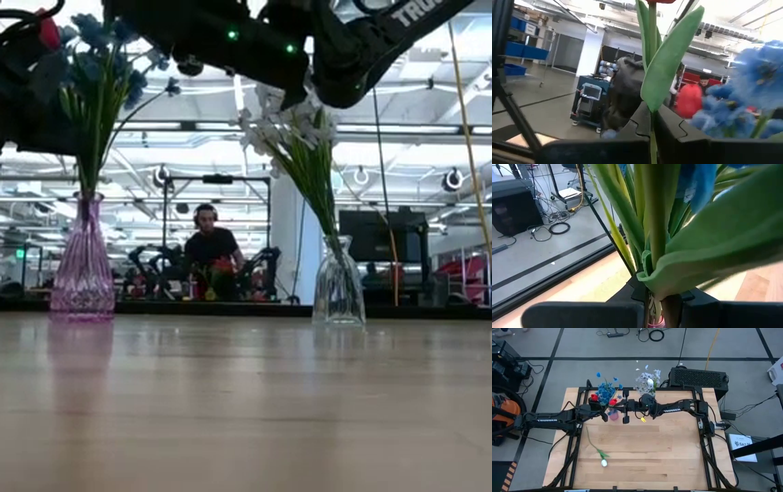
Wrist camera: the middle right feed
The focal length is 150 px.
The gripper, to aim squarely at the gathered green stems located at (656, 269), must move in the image up.
